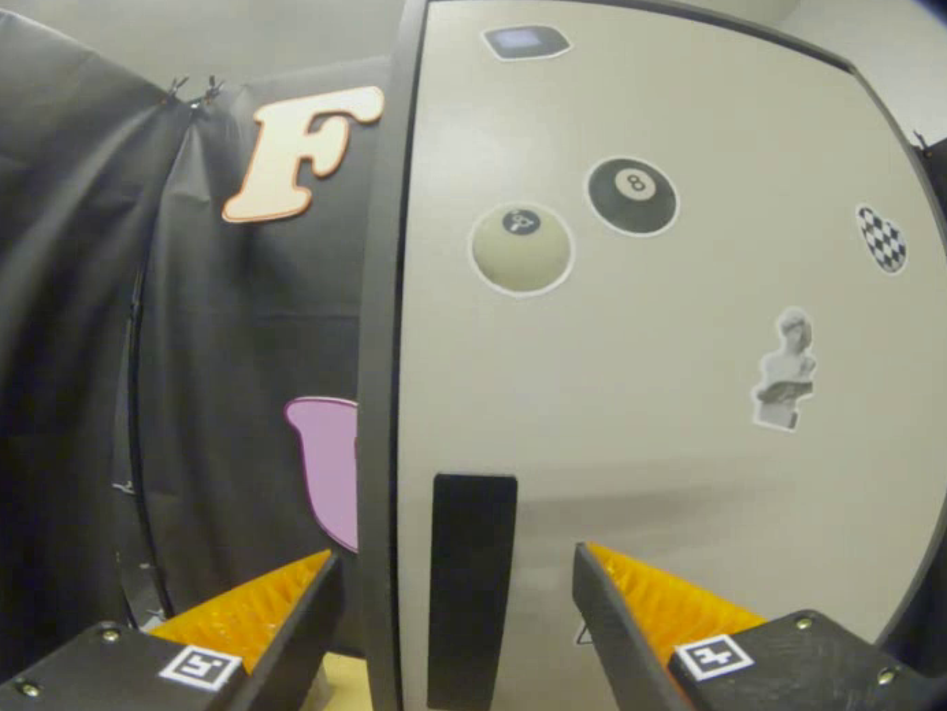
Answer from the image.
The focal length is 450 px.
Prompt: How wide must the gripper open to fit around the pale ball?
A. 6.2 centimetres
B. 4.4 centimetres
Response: B

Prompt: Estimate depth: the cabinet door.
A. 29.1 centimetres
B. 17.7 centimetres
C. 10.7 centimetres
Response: B

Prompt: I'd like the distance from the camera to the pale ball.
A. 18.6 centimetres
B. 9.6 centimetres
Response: A

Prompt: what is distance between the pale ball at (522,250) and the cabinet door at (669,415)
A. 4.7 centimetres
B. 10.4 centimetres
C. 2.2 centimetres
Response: B

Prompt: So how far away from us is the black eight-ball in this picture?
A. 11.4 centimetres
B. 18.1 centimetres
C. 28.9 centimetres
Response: B

